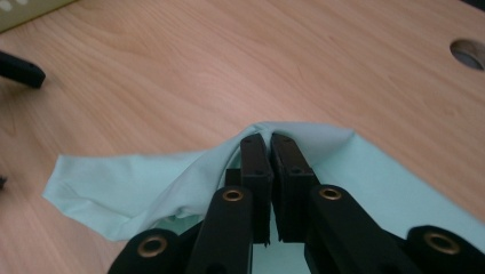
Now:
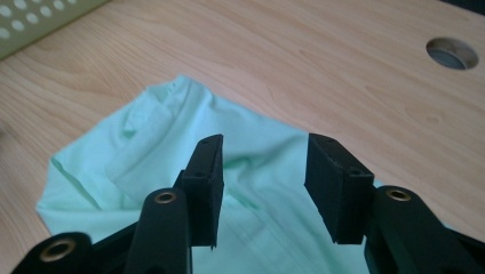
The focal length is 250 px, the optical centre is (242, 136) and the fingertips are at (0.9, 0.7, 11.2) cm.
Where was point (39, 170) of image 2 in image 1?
[82, 118]
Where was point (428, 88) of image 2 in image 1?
[447, 84]
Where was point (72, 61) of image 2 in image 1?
[113, 22]
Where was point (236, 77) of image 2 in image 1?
[268, 54]
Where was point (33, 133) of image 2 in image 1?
[77, 84]
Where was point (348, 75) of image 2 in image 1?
[373, 65]
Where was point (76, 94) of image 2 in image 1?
[116, 53]
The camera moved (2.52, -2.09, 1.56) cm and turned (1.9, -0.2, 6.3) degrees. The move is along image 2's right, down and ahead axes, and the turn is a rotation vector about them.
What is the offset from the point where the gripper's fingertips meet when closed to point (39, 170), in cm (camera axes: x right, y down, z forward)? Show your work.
In image 1: (82, 118)
Lens distortion: small
Corrected for the turn = (82, 118) rotated by (-1.9, 0.2, -6.3) degrees = (83, 144)
Parallax in x = 83 - 39 = 44 px
Pixels from centre = 83 - 242 = -159 px
Depth = (focal length * move right - pixels from centre * move ahead) / parallax = (250 * 2.52 - (-159) * 1.56) / 44 = (630 - (-248.04)) / 44 = 878.04 / 44 = 20.0 cm
Right of the camera ≈ -16.4 cm
Down from the camera ≈ 2.8 cm
Offset = (right, down, depth) - fingertips = (-16.4, 2.8, 20.0) - (0.9, 0.7, 11.2) = (-17.3, 2.1, 8.8) cm
Between the fingers? no
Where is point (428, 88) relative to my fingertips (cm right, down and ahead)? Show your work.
In image 1: (447, 84)
Lens distortion: small
Corrected for the turn = (447, 84) rotated by (-1.9, 0.2, -6.3) degrees = (440, 70)
Parallax in y = 70 - 88 = -18 px
Pixels from centre = 70 - 136 = -66 px
Depth = (focal length * move down - pixels from centre * move ahead) / parallax = (250 * (-2.09) - (-66) * 1.56) / (-18) = (-522.5 - (-102.96)) / (-18) = -419.54 / (-18) = 23.3 cm
Right of the camera ≈ 17.6 cm
Down from the camera ≈ -4.6 cm
Offset = (right, down, depth) - fingertips = (17.6, -4.6, 23.3) - (0.9, 0.7, 11.2) = (16.7, -5.3, 12.1) cm
Between the fingers? no
